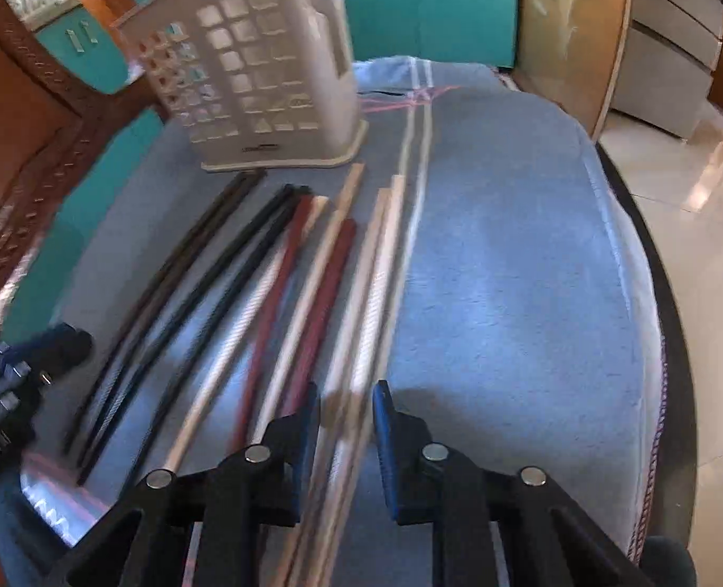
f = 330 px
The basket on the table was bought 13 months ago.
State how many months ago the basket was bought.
The basket was bought 13 months ago.

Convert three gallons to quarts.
12 quarts

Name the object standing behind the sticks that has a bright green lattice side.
A basket, but it's beige, not green.

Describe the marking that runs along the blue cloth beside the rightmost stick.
A pair of pale parallel lines runs along the cloth.

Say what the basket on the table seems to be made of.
It seems to be made of molded plastic.

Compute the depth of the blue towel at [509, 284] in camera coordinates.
The blue towel at [509, 284] is at a depth of 15.1cm.

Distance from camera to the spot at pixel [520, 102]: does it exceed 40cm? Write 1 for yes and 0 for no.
0

